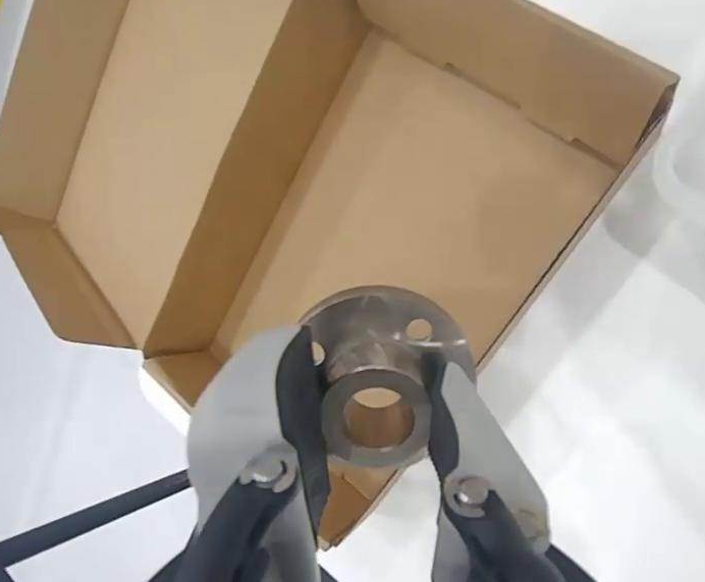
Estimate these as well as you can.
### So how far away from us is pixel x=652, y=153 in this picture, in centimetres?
Estimated at 28.1 centimetres.

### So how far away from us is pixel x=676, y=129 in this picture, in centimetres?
Estimated at 27.8 centimetres.

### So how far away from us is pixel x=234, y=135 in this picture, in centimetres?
Estimated at 33.6 centimetres.

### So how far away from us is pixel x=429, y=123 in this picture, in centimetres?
Estimated at 33.9 centimetres.

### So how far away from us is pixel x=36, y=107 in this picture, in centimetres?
Estimated at 41.6 centimetres.

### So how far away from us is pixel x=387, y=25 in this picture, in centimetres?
Estimated at 34.5 centimetres.

